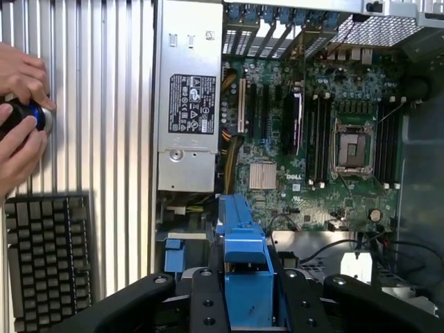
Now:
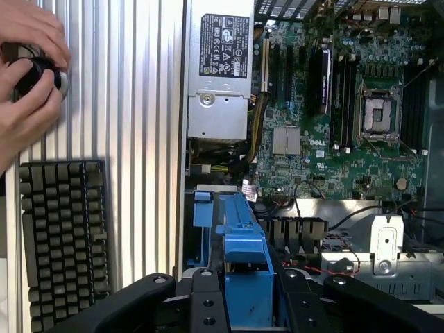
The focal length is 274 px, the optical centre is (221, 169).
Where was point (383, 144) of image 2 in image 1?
[358, 178]
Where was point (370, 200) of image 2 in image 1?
[344, 232]
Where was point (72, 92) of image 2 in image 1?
[57, 130]
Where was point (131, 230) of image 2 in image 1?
[114, 260]
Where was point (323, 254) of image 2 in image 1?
hidden
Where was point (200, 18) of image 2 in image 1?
[168, 78]
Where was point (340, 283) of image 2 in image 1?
on the gripper
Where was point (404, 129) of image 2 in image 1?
[377, 163]
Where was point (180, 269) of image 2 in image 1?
hidden
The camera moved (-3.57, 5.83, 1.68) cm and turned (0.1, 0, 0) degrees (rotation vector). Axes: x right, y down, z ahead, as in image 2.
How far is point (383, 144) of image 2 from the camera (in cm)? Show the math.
In image 1: (358, 178)
Lens distortion: small
Without the rotation = (358, 178) rotated by (-0.1, 0, 0) degrees = (358, 178)
Shift in y = 178 - 144 = 34 px
Pixels from centre = 178 - 169 = 9 px
Depth = (focal length × move down - pixels from centre × move ahead) / shift = (274 × 5.83 - 9 × 1.68) / 34 = (1597.42 - 15.12) / 34 = 1582.3 / 34 = 46.5 cm
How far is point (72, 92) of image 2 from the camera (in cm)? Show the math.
In image 1: (57, 130)
Lens distortion: small
Without the rotation = (57, 130) rotated by (-0.1, 0, 0) degrees = (57, 130)
Shift in y = 130 - 92 = 38 px
Pixels from centre = 130 - 169 = -39 px
Depth = (focal length × move down - pixels from centre × move ahead) / shift = (274 × 5.83 - (-39) × 1.68) / 38 = (1597.42 - (-65.52)) / 38 = 1662.94 / 38 = 43.8 cm
